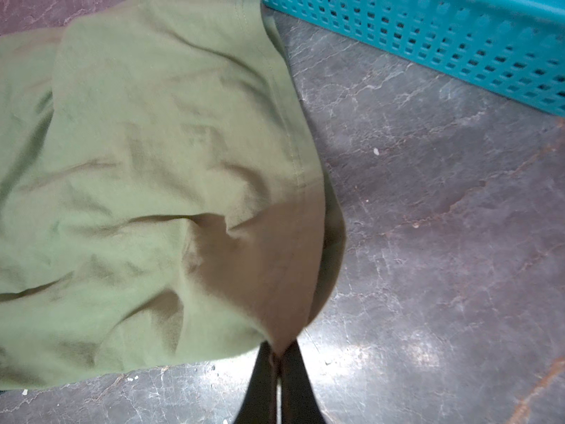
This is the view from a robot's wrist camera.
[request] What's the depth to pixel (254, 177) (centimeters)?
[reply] 21.0 centimetres
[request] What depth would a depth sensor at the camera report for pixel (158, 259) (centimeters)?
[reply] 22.8 centimetres
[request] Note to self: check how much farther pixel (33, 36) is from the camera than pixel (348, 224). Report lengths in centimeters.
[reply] 9.5 centimetres
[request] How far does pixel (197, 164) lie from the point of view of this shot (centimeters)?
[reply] 22.7 centimetres
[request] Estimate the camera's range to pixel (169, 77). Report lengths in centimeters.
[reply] 23.8 centimetres
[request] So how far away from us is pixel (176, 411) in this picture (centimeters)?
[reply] 22.6 centimetres
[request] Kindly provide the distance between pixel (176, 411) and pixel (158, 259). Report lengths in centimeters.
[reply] 13.5 centimetres
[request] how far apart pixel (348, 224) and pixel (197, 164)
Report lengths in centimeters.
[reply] 14.9 centimetres
